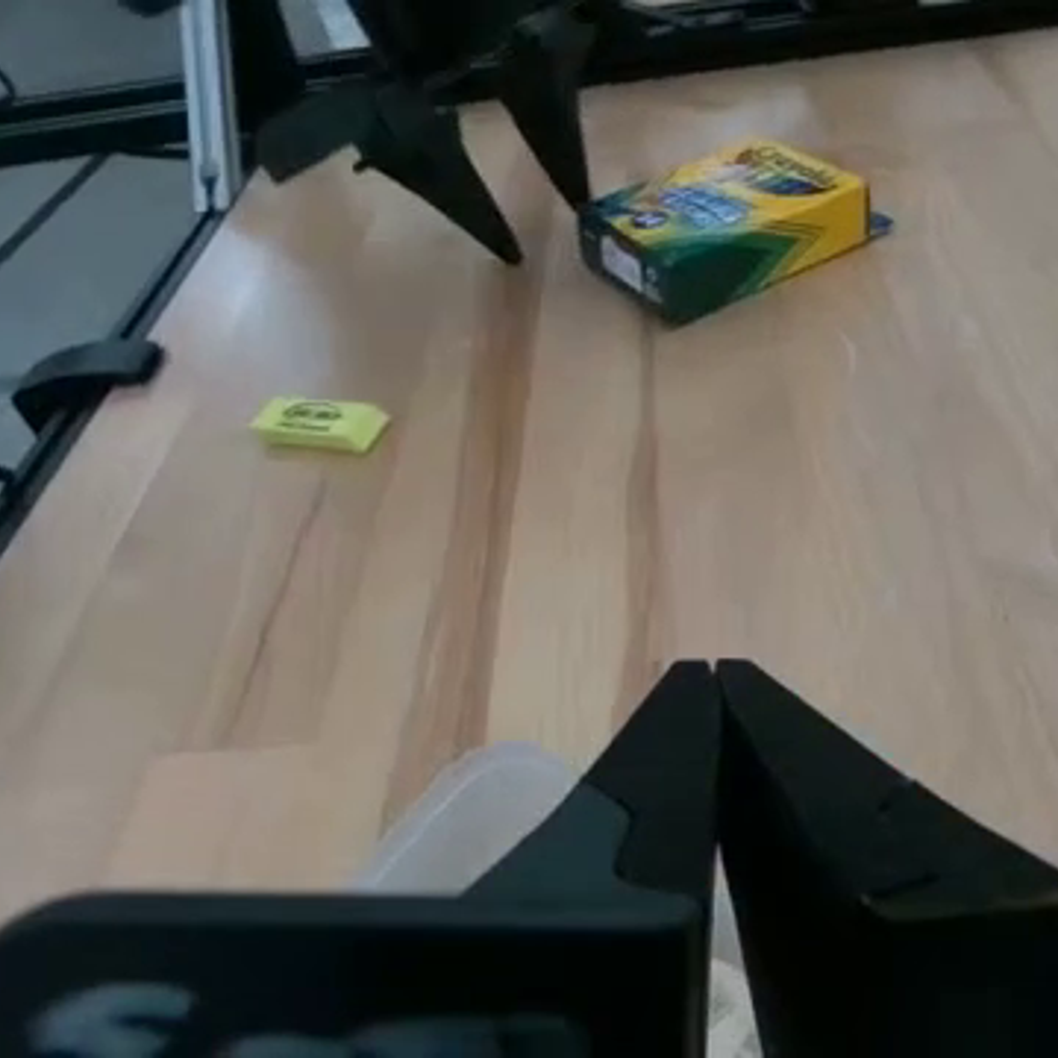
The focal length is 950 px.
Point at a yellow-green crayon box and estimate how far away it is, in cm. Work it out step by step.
Pixel: (700, 236)
Endpoints: (606, 276), (848, 170)
Size in pixels = sqrt((848 - 606)^2 + (276 - 170)^2) = 264 px
True size: about 10.9 cm
Distance from the camera = focal length * true size / size in pixels = 950 * 10.9 / 264 = 39.2 cm
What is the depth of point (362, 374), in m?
0.38
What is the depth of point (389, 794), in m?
0.24
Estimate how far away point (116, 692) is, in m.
0.28
